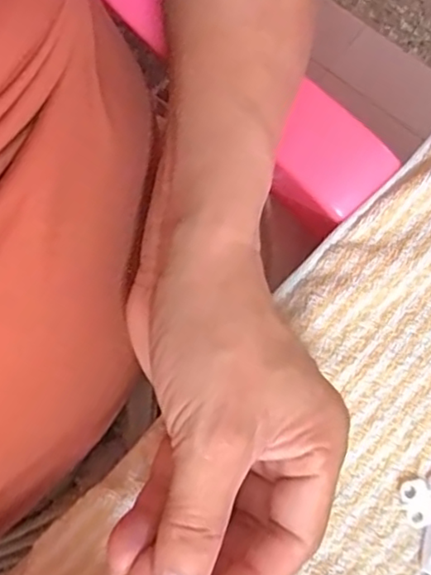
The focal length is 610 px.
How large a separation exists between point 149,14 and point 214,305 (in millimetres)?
217

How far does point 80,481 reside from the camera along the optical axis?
0.346 meters

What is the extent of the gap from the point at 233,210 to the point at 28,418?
11.6 cm

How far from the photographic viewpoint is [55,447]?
287 mm

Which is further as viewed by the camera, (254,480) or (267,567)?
(254,480)

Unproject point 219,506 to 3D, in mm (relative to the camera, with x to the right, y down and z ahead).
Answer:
(3, 72, 225)

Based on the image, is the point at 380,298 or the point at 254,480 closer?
the point at 254,480

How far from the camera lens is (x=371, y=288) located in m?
0.292

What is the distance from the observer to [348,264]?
296 mm

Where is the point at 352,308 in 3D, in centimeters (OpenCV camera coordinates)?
(6.6, 0.9, 29.5)

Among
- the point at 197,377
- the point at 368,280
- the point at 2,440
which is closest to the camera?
the point at 197,377

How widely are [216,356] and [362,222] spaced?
0.396 feet

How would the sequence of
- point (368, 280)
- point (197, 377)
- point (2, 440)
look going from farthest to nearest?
point (368, 280) > point (2, 440) > point (197, 377)

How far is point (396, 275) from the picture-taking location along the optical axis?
0.958 feet

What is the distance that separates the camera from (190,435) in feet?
0.721

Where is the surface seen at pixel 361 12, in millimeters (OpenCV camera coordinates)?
(218, -409, 842)

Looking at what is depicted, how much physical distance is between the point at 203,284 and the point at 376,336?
0.107m

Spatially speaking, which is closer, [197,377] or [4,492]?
[197,377]

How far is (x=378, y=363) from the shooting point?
0.292 m

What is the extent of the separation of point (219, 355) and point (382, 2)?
801mm

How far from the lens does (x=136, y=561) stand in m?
0.246

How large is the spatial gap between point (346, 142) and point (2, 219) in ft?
0.573

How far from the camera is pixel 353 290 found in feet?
0.963
